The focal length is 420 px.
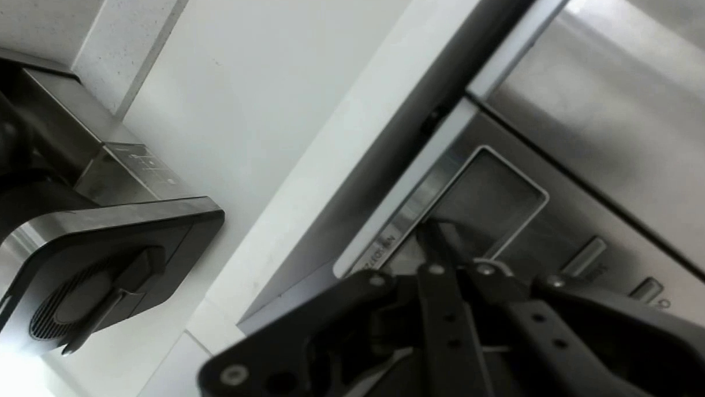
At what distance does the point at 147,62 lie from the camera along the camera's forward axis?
23.61 inches

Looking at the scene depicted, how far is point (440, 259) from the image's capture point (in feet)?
0.44

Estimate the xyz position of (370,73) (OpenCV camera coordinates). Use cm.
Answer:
(0.7, -4.5, 15.3)

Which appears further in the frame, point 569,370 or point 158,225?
point 158,225

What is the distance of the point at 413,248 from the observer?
166 millimetres

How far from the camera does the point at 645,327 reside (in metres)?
0.10

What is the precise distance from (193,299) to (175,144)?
0.745 ft

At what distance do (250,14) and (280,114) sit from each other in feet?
0.45

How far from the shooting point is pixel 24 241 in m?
0.35

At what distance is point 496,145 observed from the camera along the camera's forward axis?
6.03 inches

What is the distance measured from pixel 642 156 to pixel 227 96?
52.4 cm

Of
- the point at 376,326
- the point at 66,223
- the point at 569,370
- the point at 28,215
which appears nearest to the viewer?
the point at 569,370

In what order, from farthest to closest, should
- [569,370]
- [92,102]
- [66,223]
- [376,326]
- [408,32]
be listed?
[92,102] > [66,223] > [408,32] > [376,326] > [569,370]

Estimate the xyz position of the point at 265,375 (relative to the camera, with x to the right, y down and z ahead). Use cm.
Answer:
(-1.7, 3.6, 8.5)

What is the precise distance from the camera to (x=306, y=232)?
6.54 inches

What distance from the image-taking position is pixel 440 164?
0.522ft

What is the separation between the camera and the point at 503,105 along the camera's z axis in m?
0.15

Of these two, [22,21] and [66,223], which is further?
[22,21]

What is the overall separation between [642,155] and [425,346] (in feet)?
0.35

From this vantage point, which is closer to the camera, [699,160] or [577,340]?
[577,340]

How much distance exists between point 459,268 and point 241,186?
49.2cm

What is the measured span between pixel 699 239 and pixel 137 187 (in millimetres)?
522

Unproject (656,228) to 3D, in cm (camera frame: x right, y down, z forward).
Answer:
(10.2, 1.0, 14.1)
